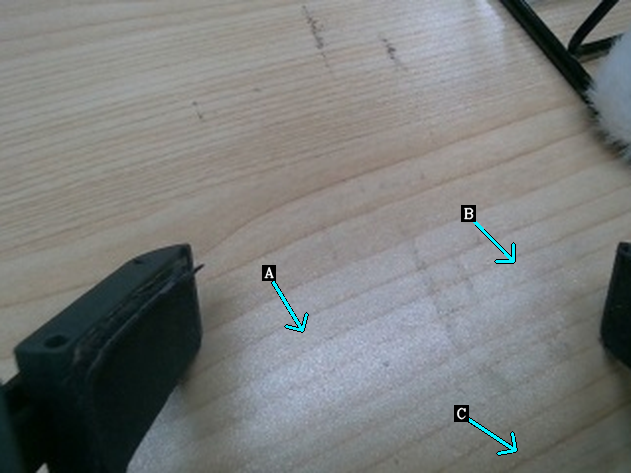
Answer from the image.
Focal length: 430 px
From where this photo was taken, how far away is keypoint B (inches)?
4 inches

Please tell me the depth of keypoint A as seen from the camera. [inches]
4 inches

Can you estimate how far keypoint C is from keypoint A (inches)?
2 inches

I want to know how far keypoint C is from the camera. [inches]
3 inches

